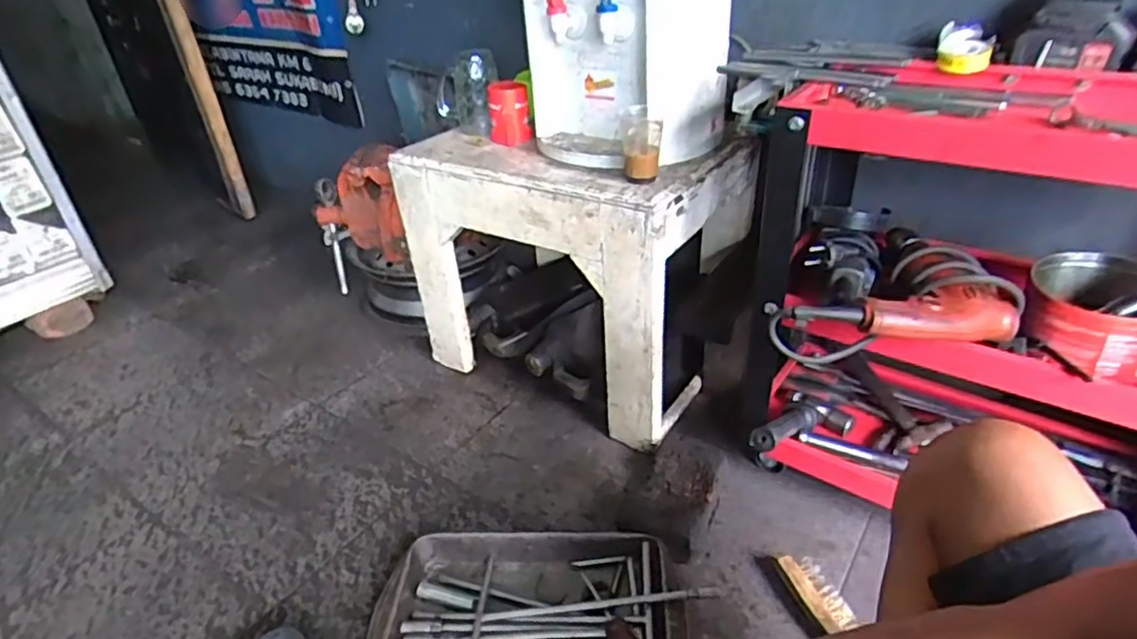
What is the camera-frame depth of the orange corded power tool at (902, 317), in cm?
66.9
